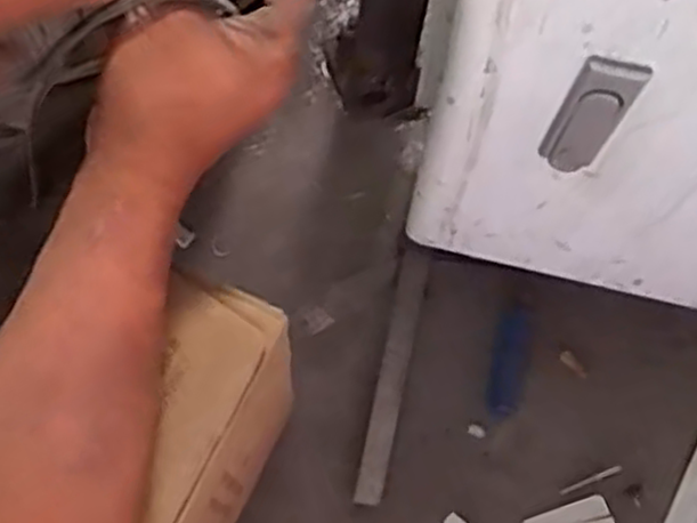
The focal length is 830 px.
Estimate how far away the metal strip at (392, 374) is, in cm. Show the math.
Edge pixels: (419, 248), (366, 507)
Real span: about 21.5 cm
Span in pixels = sqrt((419 - 366)^2 + (507 - 248)^2) = 264 px
Distance from the camera = focal length * real span / span in pixels = 830 * 21.5 / 264 = 67.6 cm
